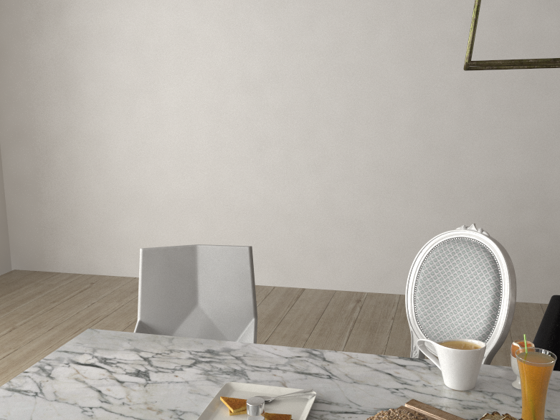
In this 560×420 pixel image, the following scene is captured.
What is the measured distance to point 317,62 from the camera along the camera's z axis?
3.71 metres

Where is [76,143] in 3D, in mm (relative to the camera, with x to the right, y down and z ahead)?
(-1364, -444, 4237)

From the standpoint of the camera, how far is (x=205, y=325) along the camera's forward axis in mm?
2091

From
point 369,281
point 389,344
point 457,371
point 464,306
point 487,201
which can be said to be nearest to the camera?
point 457,371

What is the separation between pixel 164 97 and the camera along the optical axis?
13.2ft

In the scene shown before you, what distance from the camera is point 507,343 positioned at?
122 inches

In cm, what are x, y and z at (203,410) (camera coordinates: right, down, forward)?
(-16, 42, 134)

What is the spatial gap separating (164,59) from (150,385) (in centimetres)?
287

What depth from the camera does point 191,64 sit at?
3919 mm

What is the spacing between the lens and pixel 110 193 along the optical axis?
13.9ft

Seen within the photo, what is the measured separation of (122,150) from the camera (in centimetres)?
416

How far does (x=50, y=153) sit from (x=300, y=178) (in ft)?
5.76

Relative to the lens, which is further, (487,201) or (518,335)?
(487,201)

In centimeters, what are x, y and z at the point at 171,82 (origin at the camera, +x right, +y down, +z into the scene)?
(-68, -80, 398)

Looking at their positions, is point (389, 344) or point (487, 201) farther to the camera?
point (487, 201)

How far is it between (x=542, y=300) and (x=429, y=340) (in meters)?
2.49

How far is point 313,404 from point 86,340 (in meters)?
0.70

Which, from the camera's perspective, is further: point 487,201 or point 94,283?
point 94,283

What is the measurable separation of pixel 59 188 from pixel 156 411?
130 inches

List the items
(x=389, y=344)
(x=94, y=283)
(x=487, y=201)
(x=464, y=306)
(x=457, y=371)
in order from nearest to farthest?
(x=457, y=371) < (x=464, y=306) < (x=389, y=344) < (x=487, y=201) < (x=94, y=283)

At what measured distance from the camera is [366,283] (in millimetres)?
3887

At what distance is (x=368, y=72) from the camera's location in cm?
364

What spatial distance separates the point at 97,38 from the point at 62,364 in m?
2.95
